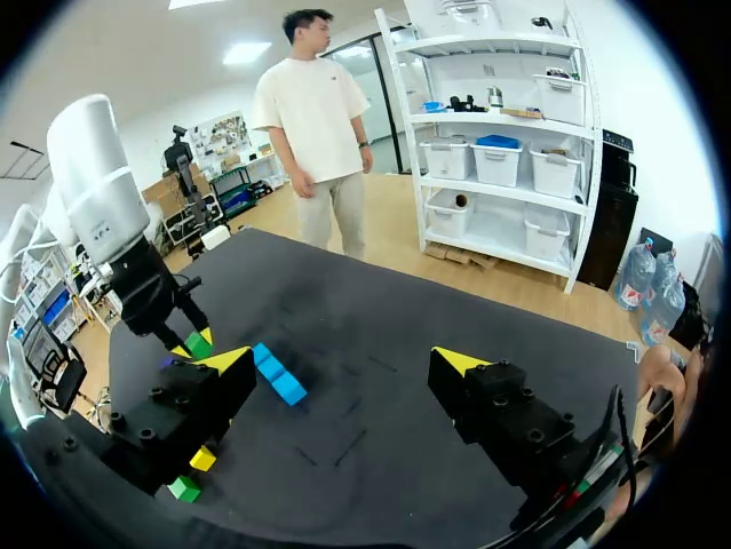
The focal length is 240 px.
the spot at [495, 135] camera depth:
1.209 m
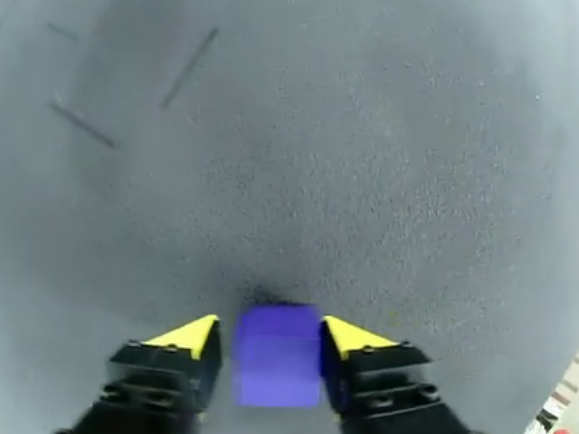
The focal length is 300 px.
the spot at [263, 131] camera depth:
0.117 m
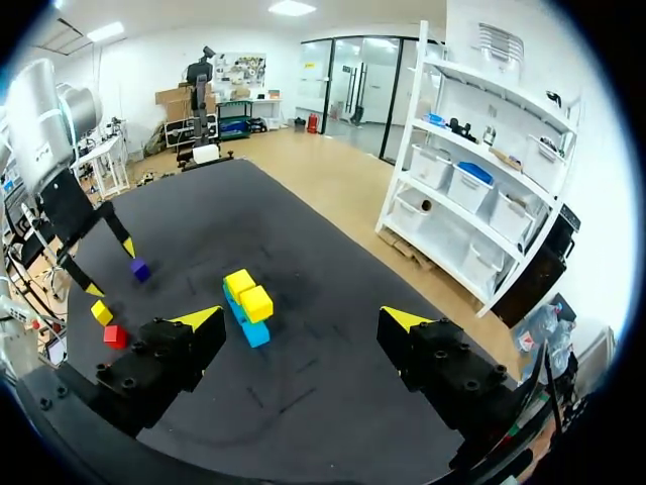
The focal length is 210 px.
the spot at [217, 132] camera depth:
3.201 m
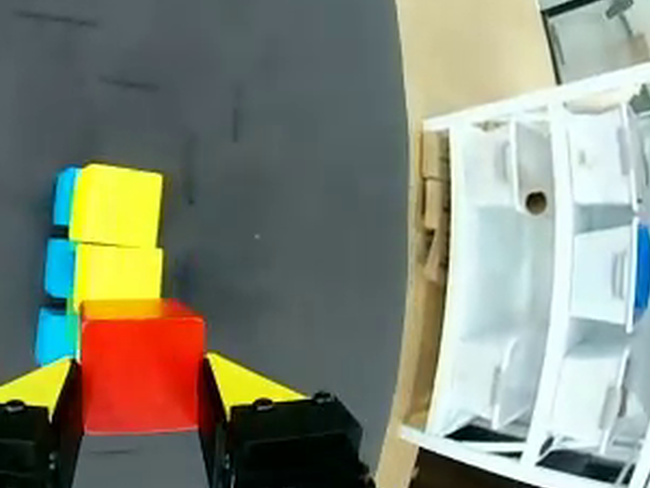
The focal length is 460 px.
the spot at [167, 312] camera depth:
0.113 m
